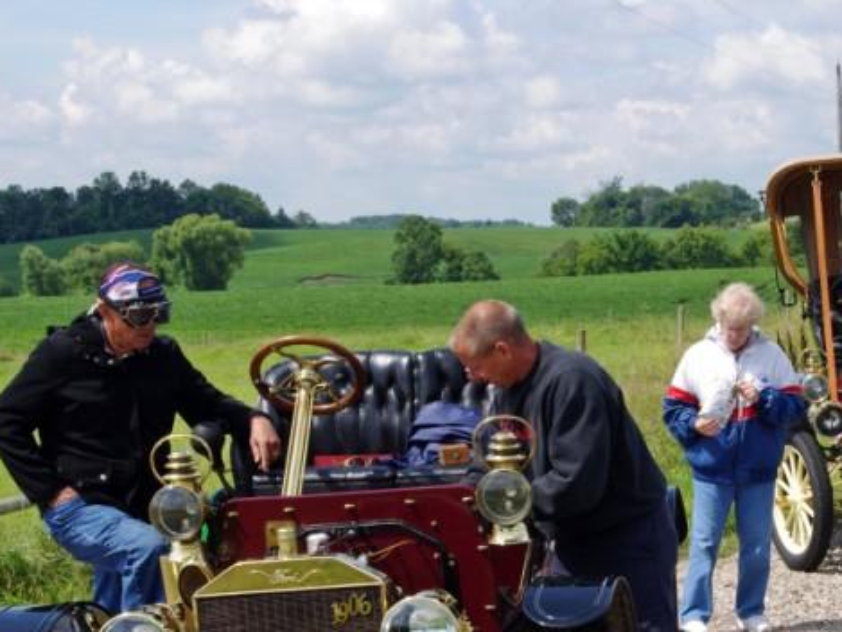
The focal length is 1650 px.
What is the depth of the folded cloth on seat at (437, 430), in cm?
740.2
